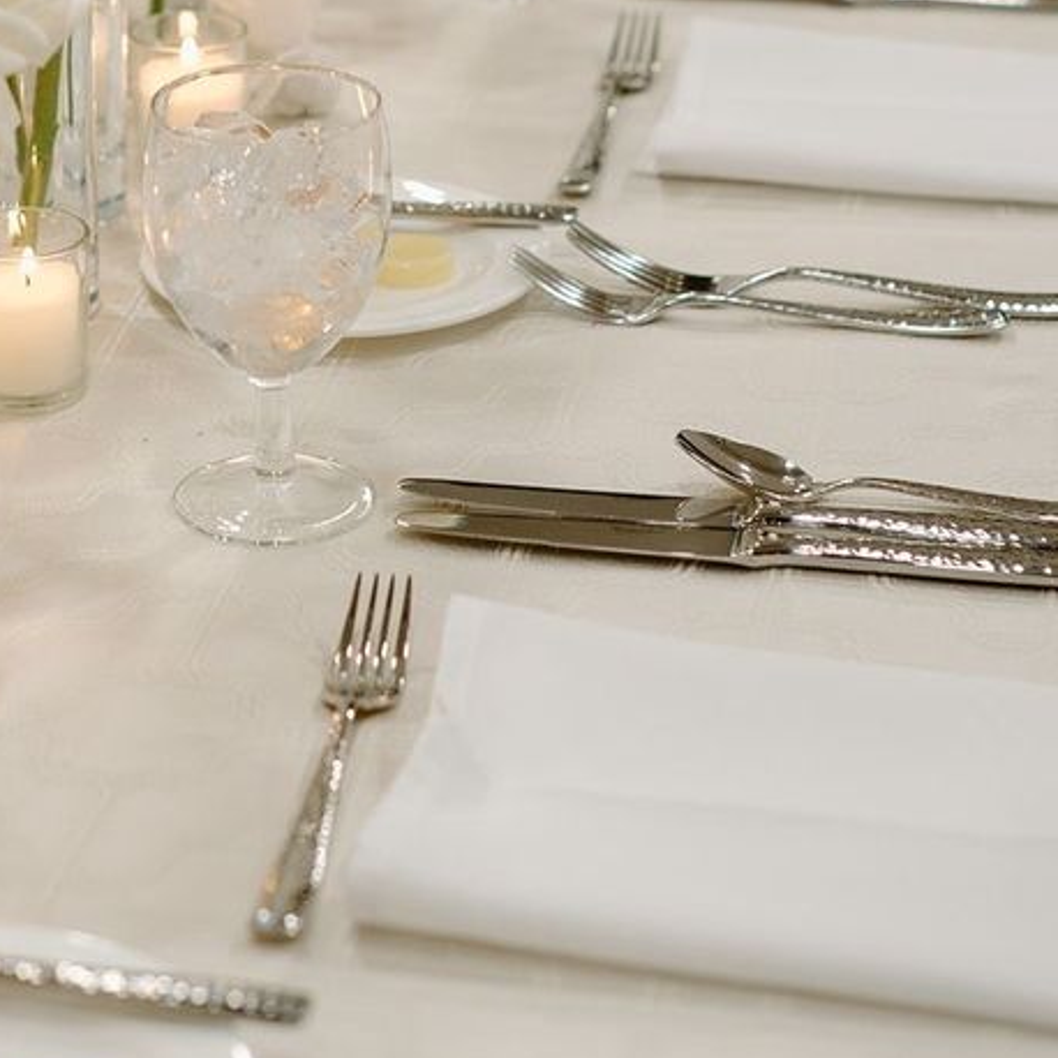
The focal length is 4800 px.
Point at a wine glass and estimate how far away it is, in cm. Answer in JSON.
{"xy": [266, 269], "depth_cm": 161.5}
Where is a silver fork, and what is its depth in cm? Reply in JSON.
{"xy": [758, 301], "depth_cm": 181.1}
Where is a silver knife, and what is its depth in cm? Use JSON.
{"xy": [116, 982], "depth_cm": 140.1}
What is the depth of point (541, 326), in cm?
180.7
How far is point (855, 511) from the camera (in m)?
1.654
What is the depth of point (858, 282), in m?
1.820
